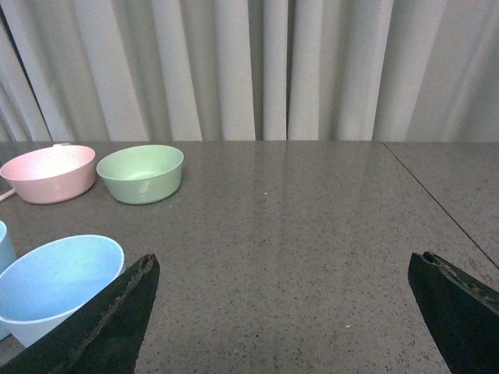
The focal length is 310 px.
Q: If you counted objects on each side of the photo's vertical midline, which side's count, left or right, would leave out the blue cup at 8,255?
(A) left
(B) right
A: (B) right
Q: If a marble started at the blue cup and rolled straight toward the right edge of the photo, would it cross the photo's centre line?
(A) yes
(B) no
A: (A) yes
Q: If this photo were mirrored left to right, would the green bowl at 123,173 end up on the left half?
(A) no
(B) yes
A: (A) no
